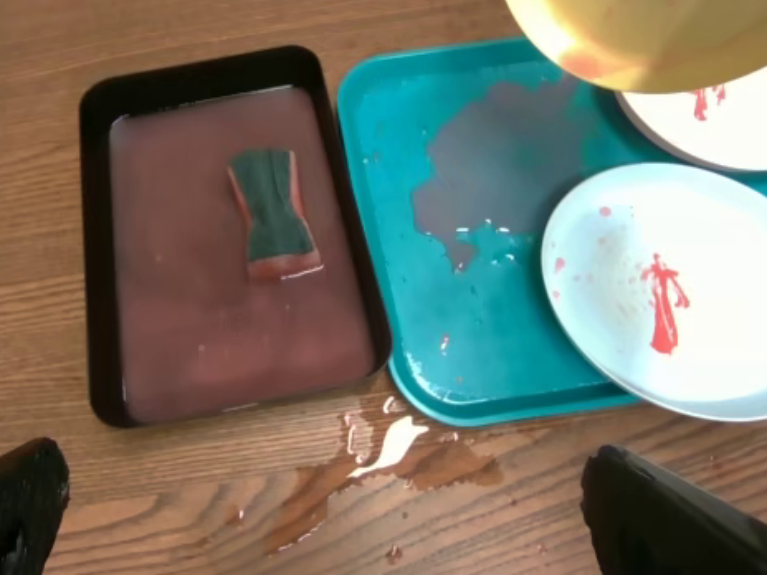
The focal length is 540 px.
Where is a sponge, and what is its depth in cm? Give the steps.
Position in the image: (275, 220)
Endpoints: (261, 149), (287, 276)
Apparent size = sqrt((287 - 261)^2 + (276 - 149)^2) = 130 px
Real size ≈ 9.6 cm
Depth = focal length * real size / apparent size = 540 * 9.6 / 130 = 39.9 cm
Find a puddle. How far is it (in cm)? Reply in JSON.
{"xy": [392, 451], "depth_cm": 34.0}
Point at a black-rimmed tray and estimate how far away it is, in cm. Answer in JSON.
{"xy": [101, 263], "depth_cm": 37.8}
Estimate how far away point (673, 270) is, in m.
0.37
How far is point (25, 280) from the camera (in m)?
0.39
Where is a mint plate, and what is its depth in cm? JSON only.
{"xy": [696, 286], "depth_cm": 36.1}
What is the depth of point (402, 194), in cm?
40.8
